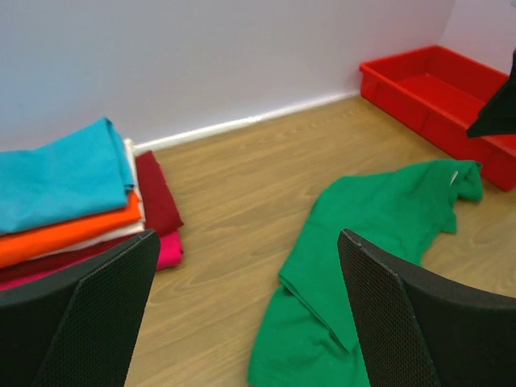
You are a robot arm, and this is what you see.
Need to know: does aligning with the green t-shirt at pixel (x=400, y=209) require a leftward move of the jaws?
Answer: Nope.
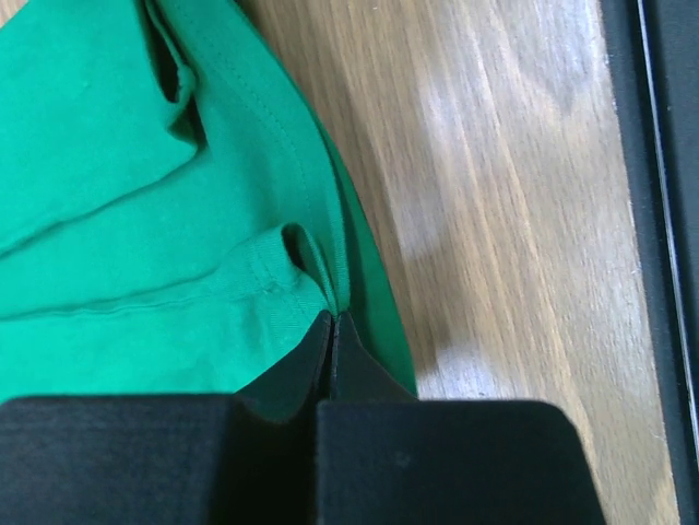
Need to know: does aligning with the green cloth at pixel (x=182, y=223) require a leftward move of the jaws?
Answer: Yep.
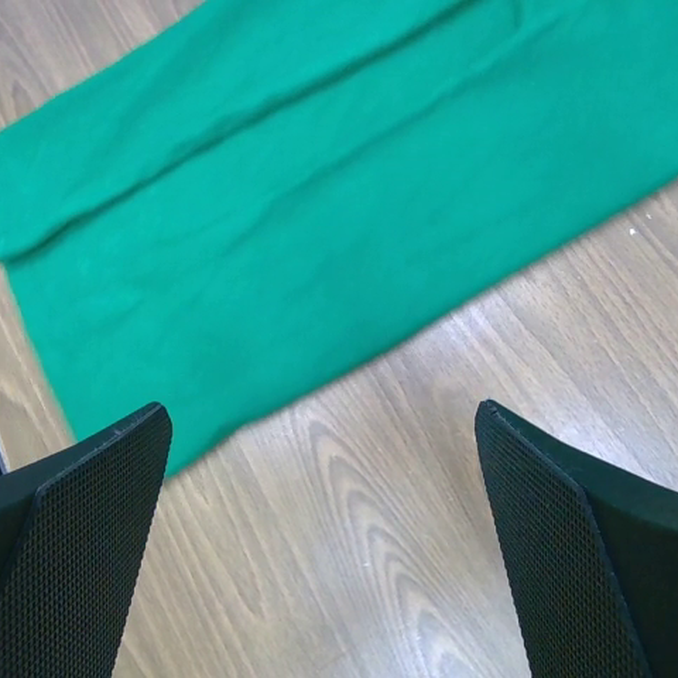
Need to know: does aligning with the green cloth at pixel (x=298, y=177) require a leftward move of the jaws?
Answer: Yep.
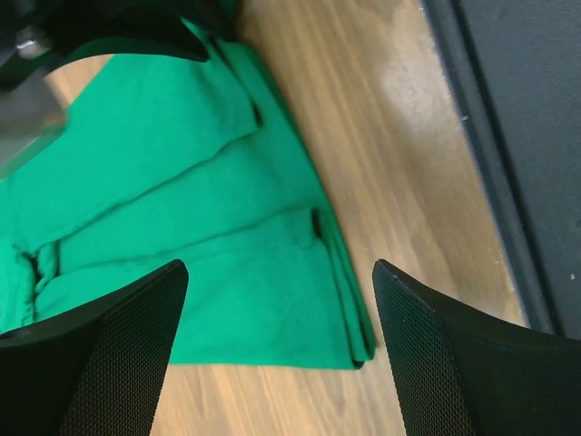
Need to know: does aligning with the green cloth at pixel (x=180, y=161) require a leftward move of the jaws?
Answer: Yep.
